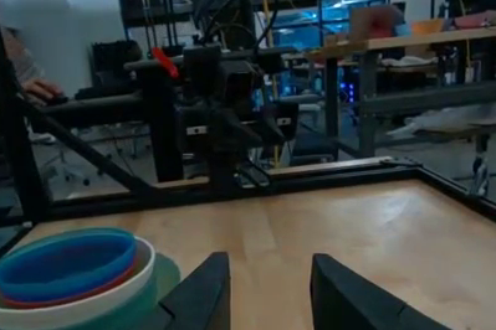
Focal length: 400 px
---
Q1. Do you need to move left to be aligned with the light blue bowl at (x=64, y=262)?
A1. Yep.

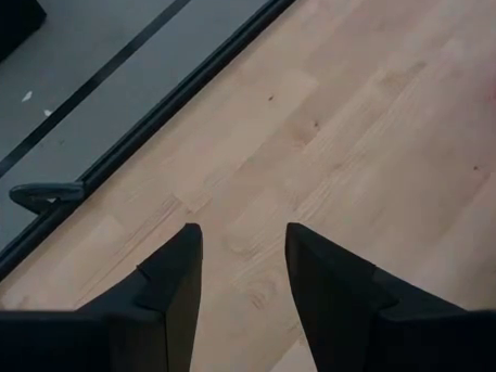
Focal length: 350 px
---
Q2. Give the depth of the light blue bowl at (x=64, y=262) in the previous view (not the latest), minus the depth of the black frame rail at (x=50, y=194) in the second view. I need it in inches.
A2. -2.6 in.

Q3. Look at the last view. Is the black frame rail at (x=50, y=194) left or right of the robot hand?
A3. Left.

